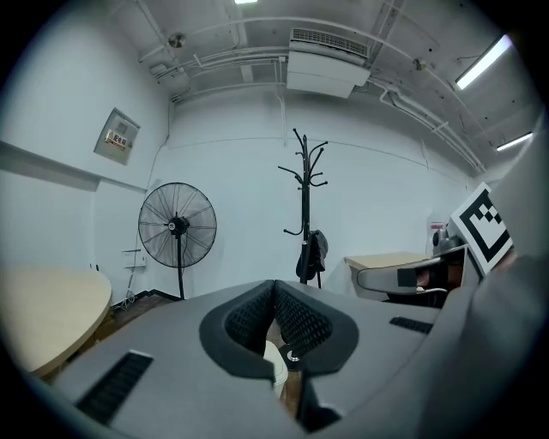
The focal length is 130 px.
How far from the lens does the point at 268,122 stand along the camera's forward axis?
1494 mm

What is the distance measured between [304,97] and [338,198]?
1621 millimetres

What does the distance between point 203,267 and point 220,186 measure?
98.8 cm

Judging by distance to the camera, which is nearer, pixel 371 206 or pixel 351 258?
pixel 351 258

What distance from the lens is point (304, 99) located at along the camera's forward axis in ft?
4.97

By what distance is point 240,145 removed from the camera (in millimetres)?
1476

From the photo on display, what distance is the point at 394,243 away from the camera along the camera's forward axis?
4.440 ft

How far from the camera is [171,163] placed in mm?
1468

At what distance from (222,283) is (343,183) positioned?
1.85 metres

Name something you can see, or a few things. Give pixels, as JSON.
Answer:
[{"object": "bin", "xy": [275, 367]}]

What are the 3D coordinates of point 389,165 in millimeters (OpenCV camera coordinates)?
(1663, -740, 1441)

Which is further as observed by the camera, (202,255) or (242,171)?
(242,171)

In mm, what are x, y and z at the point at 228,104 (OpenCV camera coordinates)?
(-671, -1686, 1517)

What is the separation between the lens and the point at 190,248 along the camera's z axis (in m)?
1.09

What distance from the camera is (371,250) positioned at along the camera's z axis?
4.450 ft

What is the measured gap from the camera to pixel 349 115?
58.93 inches

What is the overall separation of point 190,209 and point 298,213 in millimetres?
1088
